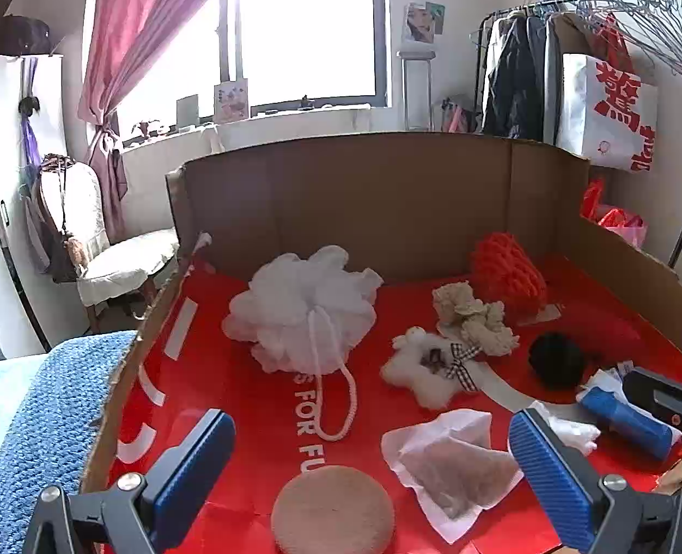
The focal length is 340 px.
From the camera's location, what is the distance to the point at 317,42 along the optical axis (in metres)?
1.471

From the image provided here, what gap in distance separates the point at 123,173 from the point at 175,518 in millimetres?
2005

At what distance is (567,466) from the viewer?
0.198 feet

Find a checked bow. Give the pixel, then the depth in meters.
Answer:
(461,368), 0.184 meters

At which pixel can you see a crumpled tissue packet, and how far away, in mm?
[452, 467], 124 mm

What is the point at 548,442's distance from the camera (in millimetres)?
73

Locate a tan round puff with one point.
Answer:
(333,518)

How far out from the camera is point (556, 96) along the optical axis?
70.3 cm

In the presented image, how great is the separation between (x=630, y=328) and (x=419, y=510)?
0.671 ft

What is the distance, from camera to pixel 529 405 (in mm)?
168

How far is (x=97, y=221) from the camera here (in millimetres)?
1425

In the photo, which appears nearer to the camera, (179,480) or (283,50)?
(179,480)

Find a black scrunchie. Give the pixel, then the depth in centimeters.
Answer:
[556, 361], 17.1 centimeters

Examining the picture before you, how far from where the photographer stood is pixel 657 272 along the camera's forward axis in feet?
0.567

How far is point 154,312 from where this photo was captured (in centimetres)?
17.3

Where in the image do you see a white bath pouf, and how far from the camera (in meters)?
[300,309], 0.194 meters

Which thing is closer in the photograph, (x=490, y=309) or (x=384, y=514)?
(x=384, y=514)

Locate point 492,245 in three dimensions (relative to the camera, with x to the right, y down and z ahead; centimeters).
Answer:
(12.4, -2.9, 25.7)

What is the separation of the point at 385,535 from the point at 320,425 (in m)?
0.076

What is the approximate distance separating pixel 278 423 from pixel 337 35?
1.896m

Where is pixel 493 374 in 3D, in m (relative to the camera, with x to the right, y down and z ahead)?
(0.100, 0.063, 0.196)

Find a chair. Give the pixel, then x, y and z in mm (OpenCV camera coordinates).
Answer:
(120, 260), at (-1020, -107, 1304)

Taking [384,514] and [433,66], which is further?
[433,66]
